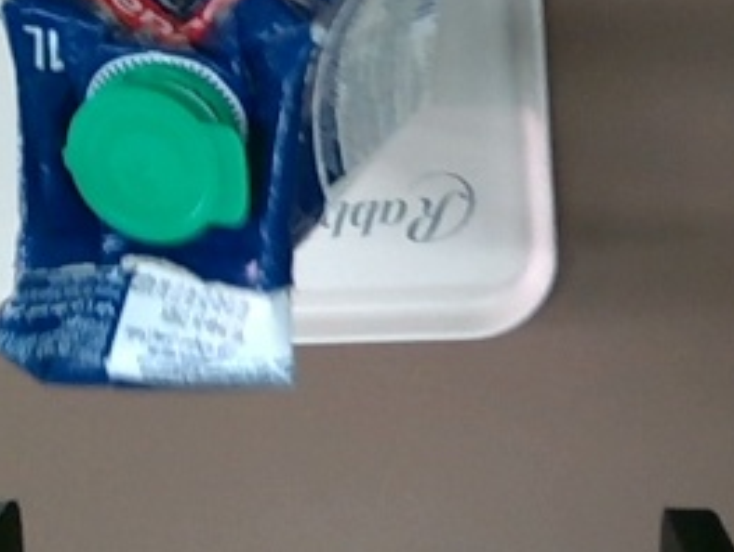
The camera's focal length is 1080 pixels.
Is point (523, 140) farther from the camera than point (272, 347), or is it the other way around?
point (523, 140)
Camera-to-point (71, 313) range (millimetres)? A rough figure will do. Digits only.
213
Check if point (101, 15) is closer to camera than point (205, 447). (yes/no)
Yes
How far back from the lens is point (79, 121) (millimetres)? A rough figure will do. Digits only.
199
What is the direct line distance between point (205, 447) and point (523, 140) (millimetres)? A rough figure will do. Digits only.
193
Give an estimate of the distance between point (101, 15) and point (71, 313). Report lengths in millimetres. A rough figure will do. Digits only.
58
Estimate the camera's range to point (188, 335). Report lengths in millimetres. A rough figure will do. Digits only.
209
